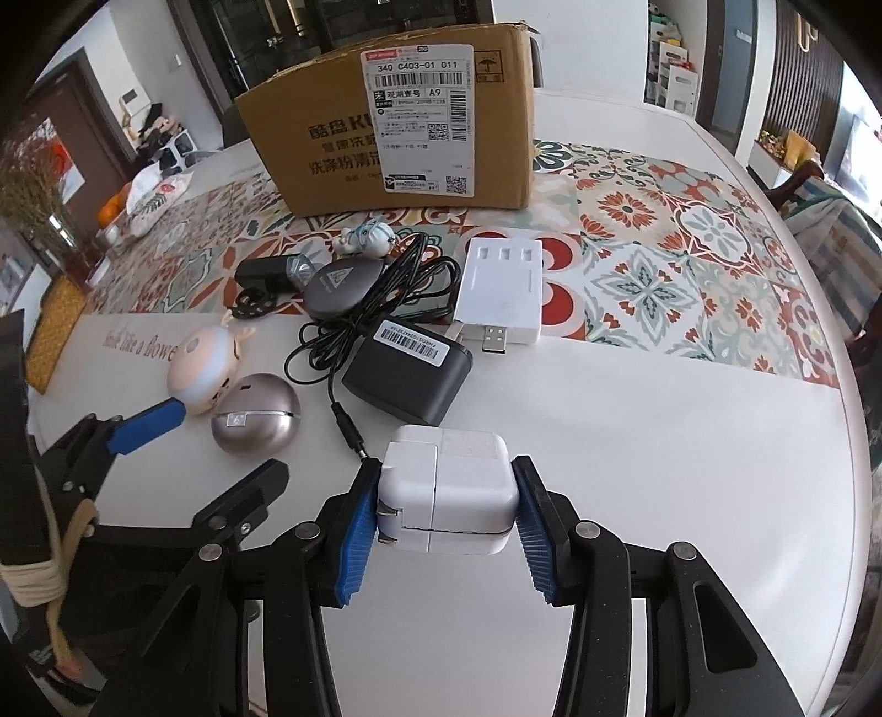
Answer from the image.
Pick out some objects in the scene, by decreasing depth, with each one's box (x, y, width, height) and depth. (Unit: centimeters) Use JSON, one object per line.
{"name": "grey oval device", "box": [303, 256, 81, 64], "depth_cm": 19.8}
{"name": "pink round device", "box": [167, 314, 87, 101], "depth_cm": 18.7}
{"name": "cardboard box", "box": [236, 24, 297, 192], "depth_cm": 17.7}
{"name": "black plug", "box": [331, 401, 37, 60], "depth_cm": 17.2}
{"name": "grey oval device", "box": [212, 373, 89, 82], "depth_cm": 16.3}
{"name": "black power adapter", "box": [342, 317, 131, 109], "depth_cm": 15.9}

